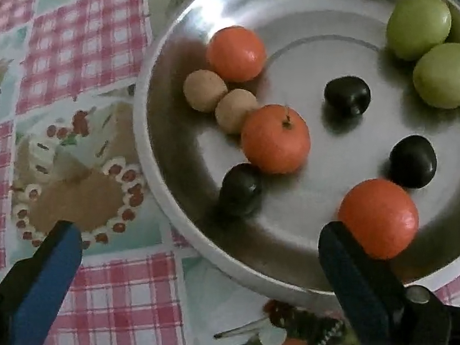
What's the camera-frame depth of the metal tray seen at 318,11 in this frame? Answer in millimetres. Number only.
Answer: 229
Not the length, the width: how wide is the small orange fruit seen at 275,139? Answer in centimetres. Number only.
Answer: 3.5
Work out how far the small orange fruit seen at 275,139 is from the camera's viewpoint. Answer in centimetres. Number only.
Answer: 16.3
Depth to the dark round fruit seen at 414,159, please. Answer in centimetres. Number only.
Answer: 14.9
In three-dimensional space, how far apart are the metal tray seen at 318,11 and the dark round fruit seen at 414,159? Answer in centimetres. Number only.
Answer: 13.2
